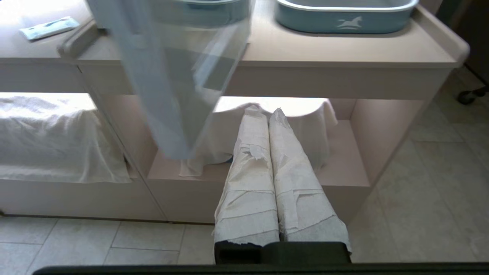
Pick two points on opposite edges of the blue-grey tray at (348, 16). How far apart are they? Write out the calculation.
Physical span ≈ 32.6 cm
Opposite edges: (275, 16), (410, 16)
Span in pixels = 410 - 275 = 135 px
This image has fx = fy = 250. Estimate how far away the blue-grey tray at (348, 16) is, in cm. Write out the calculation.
Depth = focal length · physical span / span in pixels = 250 · 32.6 / 135 = 60.4 cm
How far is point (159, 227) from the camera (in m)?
1.213
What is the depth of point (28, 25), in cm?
68.1
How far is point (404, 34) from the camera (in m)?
0.598
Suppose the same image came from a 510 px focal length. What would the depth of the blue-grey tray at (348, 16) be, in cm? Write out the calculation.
Depth = focal length · physical span / span in pixels = 510 · 32.6 / 135 = 123.2 cm
